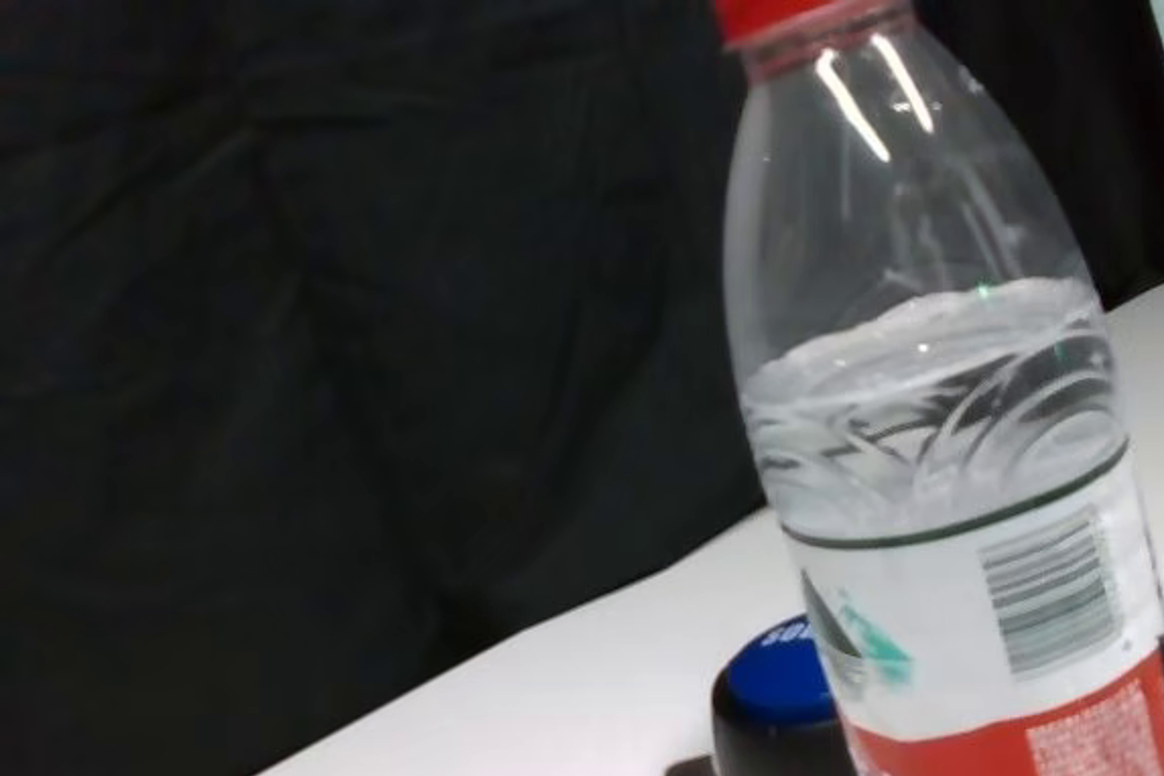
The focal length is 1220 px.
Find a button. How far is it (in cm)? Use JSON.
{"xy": [781, 703], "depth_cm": 36.3}
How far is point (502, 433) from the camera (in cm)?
56.8
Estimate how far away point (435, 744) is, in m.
0.500
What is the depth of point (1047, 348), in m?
0.194
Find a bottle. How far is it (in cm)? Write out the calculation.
Position in the image: (957, 529)
Edges: (754, 451), (1118, 369)
Span in pixels = sqrt((1118 - 754)^2 + (451 - 369)^2) = 373 px
Actual span ≈ 6.2 cm
Distance from the camera = focal length * actual span / span in pixels = 1220 * 6.2 / 373 = 20.3 cm
